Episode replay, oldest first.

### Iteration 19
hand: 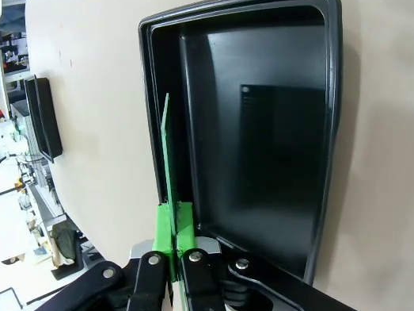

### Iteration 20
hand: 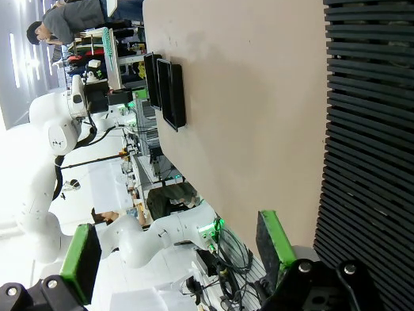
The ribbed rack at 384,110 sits 0.20 m from the camera.
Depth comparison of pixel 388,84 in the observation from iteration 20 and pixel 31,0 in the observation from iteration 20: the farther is pixel 31,0 in the observation from iteration 20.
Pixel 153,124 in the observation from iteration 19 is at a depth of 0.20 m.
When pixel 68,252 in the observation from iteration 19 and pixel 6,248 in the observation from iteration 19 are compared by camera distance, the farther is pixel 68,252 in the observation from iteration 19.
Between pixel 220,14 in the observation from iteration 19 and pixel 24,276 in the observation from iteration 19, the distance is 2.81 m.
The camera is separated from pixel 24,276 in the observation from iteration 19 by 2.08 m.
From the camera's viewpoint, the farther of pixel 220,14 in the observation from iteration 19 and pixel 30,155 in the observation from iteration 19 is pixel 30,155 in the observation from iteration 19.
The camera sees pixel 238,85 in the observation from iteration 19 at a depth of 0.17 m.
